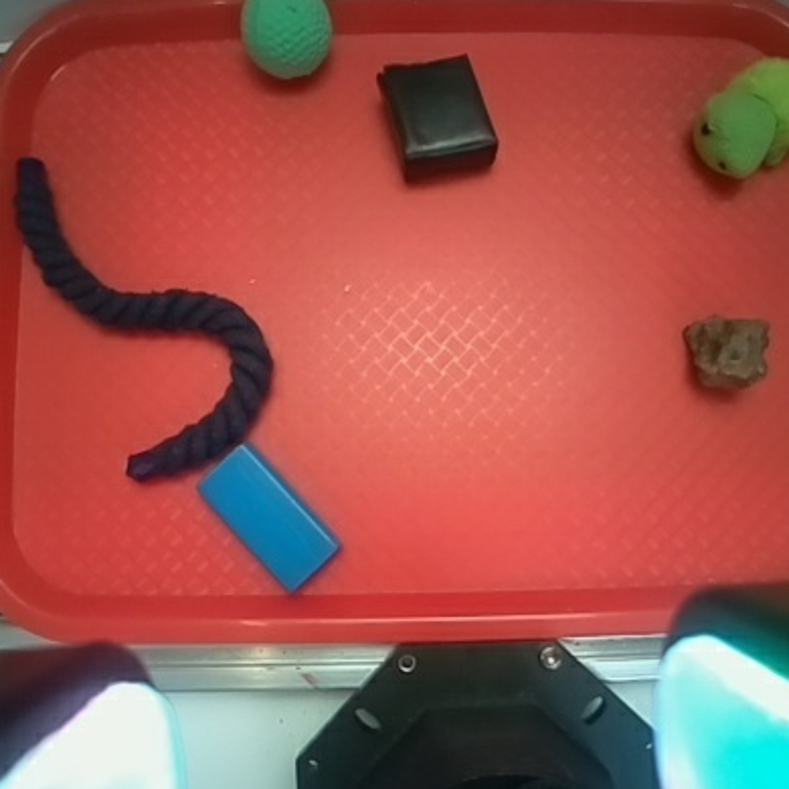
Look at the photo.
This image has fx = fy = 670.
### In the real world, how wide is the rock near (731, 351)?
3.2 cm

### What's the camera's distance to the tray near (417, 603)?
28.8 cm

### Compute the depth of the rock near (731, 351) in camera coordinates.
28.3 cm

